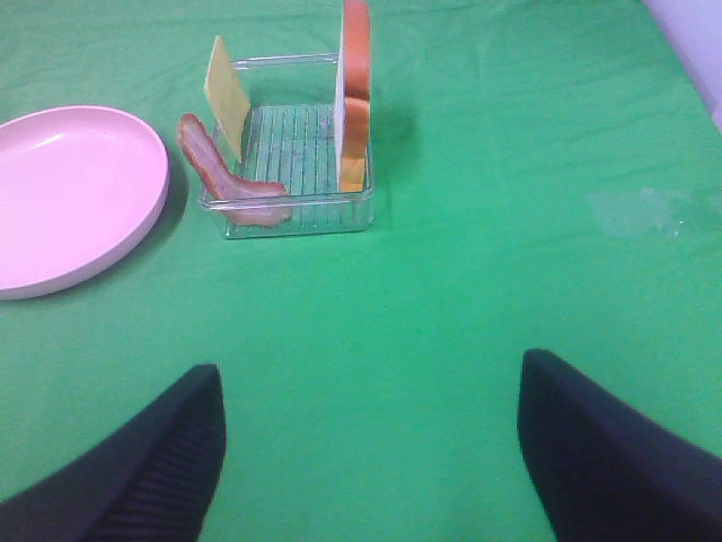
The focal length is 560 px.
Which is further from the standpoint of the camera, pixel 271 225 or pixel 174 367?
pixel 271 225

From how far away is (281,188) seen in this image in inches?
18.39

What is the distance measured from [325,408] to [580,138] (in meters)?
0.338

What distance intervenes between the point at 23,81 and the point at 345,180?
1.324ft

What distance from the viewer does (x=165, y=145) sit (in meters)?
0.542

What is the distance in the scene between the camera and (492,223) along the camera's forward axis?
1.511ft

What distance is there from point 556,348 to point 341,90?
0.242 m

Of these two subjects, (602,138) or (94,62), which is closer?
(602,138)

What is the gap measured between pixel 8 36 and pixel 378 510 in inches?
26.98

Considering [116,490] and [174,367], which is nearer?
[116,490]

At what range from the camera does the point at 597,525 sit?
87mm

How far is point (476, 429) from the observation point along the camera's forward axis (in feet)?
1.166

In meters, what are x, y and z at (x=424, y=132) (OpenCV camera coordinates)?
(0.060, -0.112, 0.535)

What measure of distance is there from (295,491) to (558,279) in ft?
0.784

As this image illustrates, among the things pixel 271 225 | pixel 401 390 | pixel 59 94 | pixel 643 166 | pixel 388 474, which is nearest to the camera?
pixel 388 474

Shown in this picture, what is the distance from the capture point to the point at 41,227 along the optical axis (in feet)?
1.552

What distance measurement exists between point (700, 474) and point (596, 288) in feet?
1.208

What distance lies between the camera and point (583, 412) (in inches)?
3.54

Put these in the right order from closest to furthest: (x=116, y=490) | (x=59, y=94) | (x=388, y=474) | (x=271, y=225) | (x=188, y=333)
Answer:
(x=116, y=490) → (x=388, y=474) → (x=188, y=333) → (x=271, y=225) → (x=59, y=94)

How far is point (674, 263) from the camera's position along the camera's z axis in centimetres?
42.7

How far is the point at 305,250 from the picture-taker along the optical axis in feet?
1.486

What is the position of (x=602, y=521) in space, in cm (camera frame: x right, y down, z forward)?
(3.6, 4.0, 8.5)

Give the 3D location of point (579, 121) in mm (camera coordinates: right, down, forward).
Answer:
(205, -121, 533)
